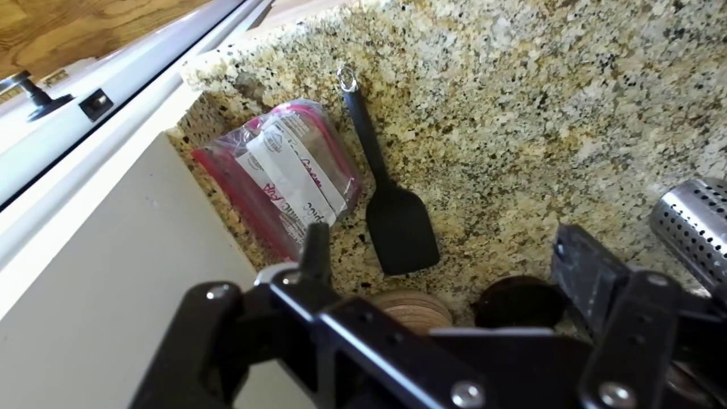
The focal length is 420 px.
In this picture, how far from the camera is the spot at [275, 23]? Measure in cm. The spot at [275, 23] sits about 51.2 cm away.
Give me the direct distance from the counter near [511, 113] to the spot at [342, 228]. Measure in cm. That's roughly 29.8 cm.
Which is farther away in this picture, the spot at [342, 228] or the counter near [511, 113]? The spot at [342, 228].
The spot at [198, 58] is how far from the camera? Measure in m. I'd say 0.504 m.
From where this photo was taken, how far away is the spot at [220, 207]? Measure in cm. That's 50.0 cm.
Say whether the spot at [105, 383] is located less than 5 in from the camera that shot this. no
